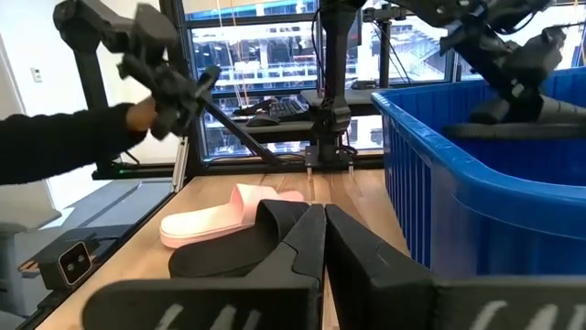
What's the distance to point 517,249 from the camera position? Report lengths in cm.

15.3 centimeters

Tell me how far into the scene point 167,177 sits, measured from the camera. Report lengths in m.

0.801 meters

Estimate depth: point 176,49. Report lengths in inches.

27.7 inches

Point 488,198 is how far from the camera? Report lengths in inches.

5.5 inches

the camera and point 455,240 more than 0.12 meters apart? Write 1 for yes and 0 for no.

1

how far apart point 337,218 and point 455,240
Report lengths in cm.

16.7 centimeters

